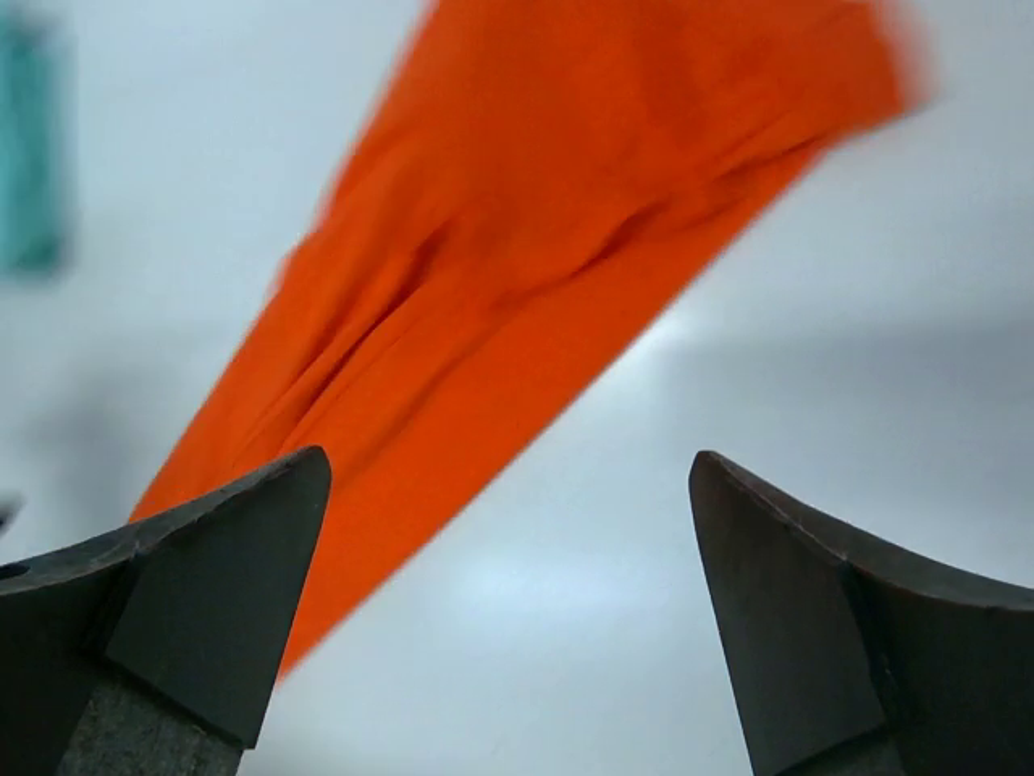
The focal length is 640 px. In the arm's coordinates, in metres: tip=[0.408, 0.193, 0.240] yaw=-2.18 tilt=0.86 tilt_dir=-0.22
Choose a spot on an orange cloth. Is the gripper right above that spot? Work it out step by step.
Orange cloth: pixel (561, 154)
Spot straight below the gripper: (685, 385)
Offset right in the picture ≈ -0.067 m
Offset up in the picture ≈ 0.125 m
Picture right, in the arm's axes = (cos(yaw), sin(yaw)) = (cos(-2.18), sin(-2.18)) = (-0.572, -0.820)
Picture up, in the arm's axes = (-sin(yaw), cos(yaw)) = (0.820, -0.572)
Move = offset right · picture right + offset up · picture up = -0.067 · (-0.572, -0.820) + 0.125 · (0.820, -0.572) = (0.141, -0.017) m
New position = tip + move = (0.408, 0.193) + (0.141, -0.017) = (0.549, 0.176) m
Distance to move = √(0.141² + (-0.017)²) = 0.142 m
Lined up (within 0.02 m)? 0.142 ≥ 0.02, so no
